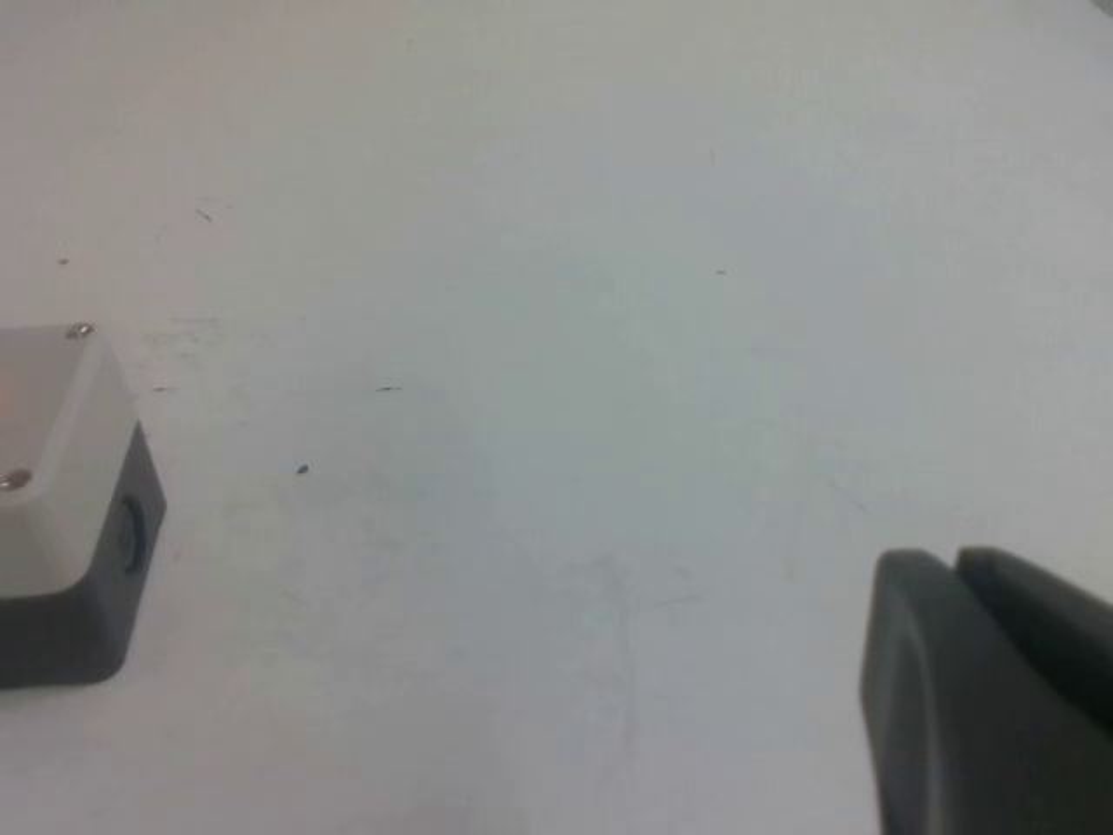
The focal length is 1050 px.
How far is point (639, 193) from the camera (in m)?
0.464
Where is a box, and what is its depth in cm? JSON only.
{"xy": [61, 505], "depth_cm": 24.1}
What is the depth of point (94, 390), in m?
0.261
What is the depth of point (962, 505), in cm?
31.3
